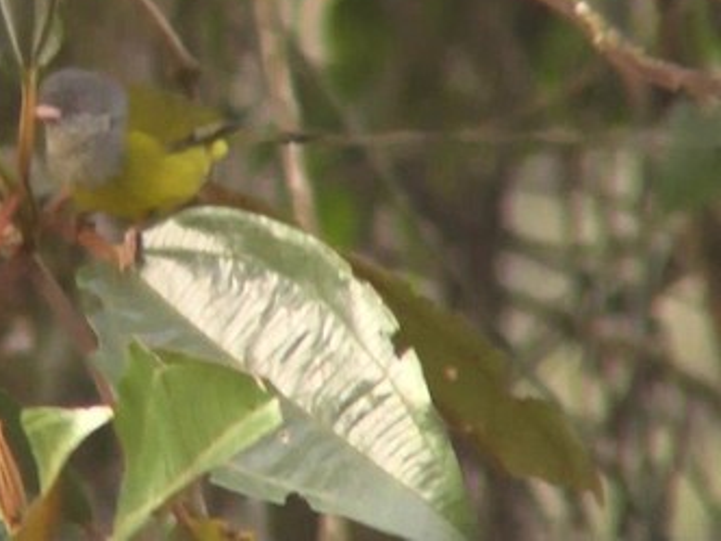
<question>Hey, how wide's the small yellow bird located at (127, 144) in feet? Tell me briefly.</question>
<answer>About 0.2ft.</answer>
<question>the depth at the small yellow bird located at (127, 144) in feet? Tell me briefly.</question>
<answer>Approximately 4.3ft.</answer>
